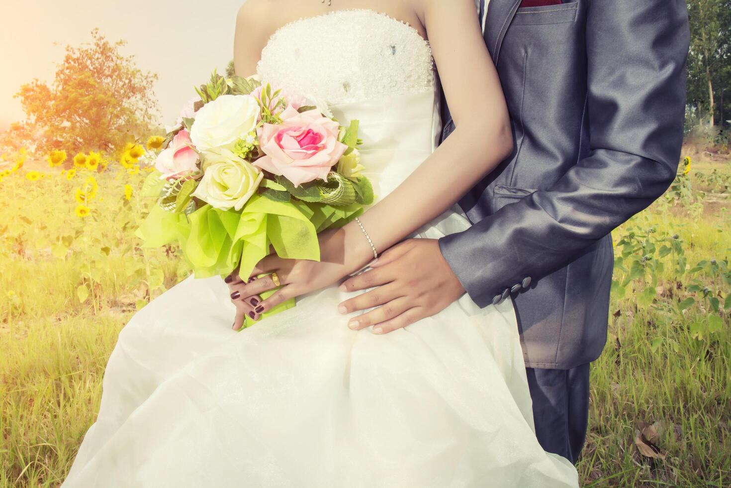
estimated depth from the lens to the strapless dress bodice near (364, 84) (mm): 899
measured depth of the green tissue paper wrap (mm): 705
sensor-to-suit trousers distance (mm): 857
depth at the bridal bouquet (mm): 690
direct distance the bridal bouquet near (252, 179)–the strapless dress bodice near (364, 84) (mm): 300
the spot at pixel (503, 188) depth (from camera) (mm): 825
